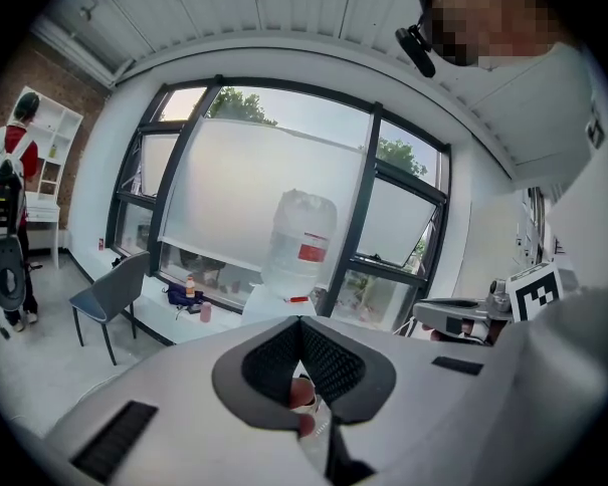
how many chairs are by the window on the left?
There is one chair there.
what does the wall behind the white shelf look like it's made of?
It looks like brick.
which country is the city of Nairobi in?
Nairobi is in Kenya.
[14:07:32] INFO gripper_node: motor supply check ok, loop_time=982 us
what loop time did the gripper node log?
982 us
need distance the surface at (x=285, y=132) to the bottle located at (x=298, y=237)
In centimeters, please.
112.4
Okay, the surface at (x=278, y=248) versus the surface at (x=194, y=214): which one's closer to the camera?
surface at (x=278, y=248)
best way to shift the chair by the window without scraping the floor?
lift it, don't drag it
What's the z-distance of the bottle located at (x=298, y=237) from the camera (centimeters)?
54.4
